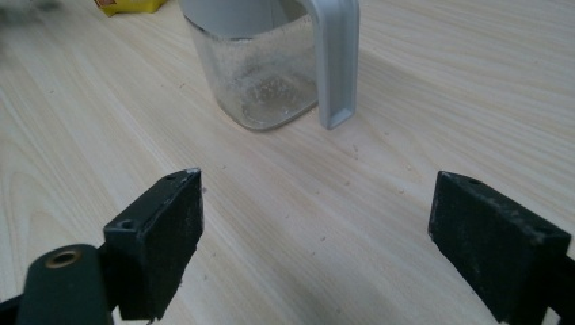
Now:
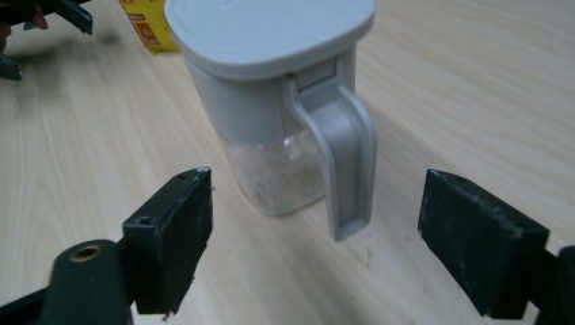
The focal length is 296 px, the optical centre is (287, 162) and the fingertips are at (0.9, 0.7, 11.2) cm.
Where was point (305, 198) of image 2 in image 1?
[294, 109]
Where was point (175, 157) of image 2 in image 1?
[153, 100]
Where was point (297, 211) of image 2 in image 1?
[284, 125]
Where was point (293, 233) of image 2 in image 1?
[284, 143]
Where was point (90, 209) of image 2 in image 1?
[69, 153]
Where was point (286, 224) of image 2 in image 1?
[276, 137]
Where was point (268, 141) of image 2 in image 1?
[256, 33]
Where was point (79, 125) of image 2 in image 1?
[36, 83]
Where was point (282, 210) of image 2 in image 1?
[270, 124]
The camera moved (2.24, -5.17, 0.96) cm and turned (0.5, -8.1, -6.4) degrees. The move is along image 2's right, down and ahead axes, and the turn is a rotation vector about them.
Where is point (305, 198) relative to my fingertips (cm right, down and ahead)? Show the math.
In image 1: (294, 109)
Lens distortion: small
Without the rotation = (294, 109) rotated by (-0.5, 8.1, 6.4) degrees = (342, 114)
Parallax in y = 114 - 198 = -84 px
Pixels from centre = 114 - 162 = -48 px
Depth = (focal length × move down - pixels from centre × move ahead) / parallax = (296 × (-5.17) - (-48) × 0.96) / (-84) = (-1530.32 - (-46.08)) / (-84) = -1484.24 / (-84) = 17.7 cm
Right of the camera = (x - centre x) × depth / focal length = (305 - 287) × 17.7 / 296 = 1.1 cm
Down from the camera = (y - centre y) × depth / focal length = (198 - 162) × 17.7 / 296 = 2.2 cm
Offset = (right, down, depth) - fingertips = (1.1, 2.2, 17.7) - (0.9, 0.7, 11.2) = (0.2, 1.5, 6.5) cm
Would closing now pinch that exact spot? no
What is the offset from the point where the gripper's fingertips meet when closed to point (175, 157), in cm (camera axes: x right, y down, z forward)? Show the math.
In image 1: (153, 100)
Lens distortion: small
Without the rotation = (153, 100) rotated by (-0.5, 8.1, 6.4) degrees = (208, 94)
Parallax in y = 94 - 157 = -63 px
Pixels from centre = 94 - 162 = -68 px
Depth = (focal length × move down - pixels from centre × move ahead) / parallax = (296 × (-5.17) - (-68) × 0.96) / (-63) = (-1530.32 - (-65.28)) / (-63) = -1465.04 / (-63) = 23.3 cm
Right of the camera = (x - centre x) × depth / focal length = (175 - 287) × 23.3 / 296 = -8.8 cm
Down from the camera = (y - centre y) × depth / focal length = (157 - 162) × 23.3 / 296 = -0.4 cm
Offset = (right, down, depth) - fingertips = (-8.8, -0.4, 23.3) - (0.9, 0.7, 11.2) = (-9.7, -1.1, 12.1) cm
Would closing now pinch that exact spot? no
